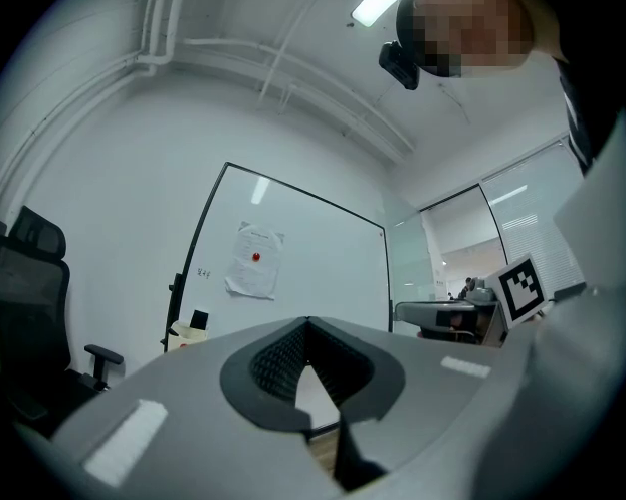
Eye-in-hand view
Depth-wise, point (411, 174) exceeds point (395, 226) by 0.63 metres.
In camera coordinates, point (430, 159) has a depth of 1.82 metres.
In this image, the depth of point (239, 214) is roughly 0.62 metres.
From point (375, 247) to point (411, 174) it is 2.01 metres.
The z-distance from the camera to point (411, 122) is 1.74 metres.
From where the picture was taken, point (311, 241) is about 0.78 metres away.
